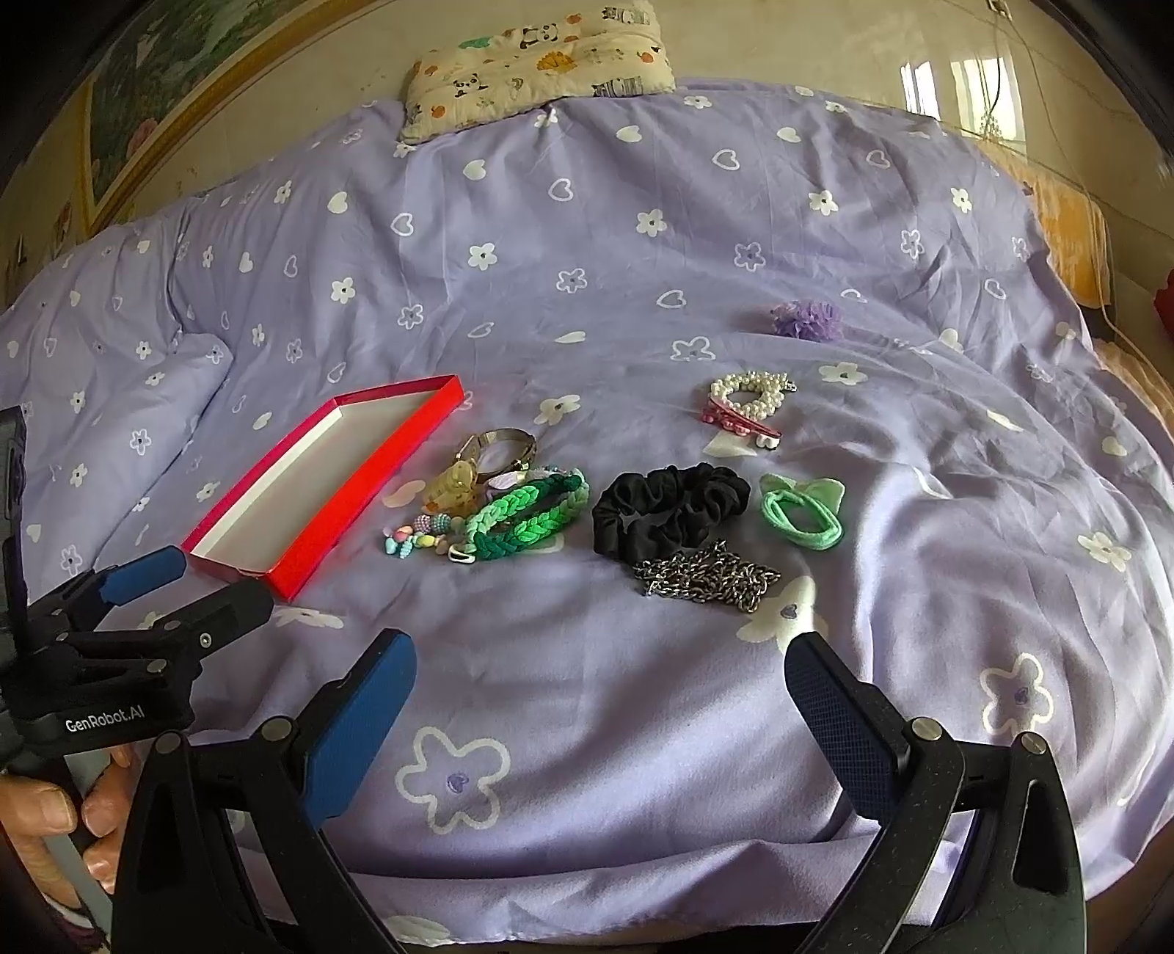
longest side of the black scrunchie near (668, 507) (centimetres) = 8.3
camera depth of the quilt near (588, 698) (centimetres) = 15.9
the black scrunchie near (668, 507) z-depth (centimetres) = 23.2
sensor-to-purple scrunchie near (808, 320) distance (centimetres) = 38.6
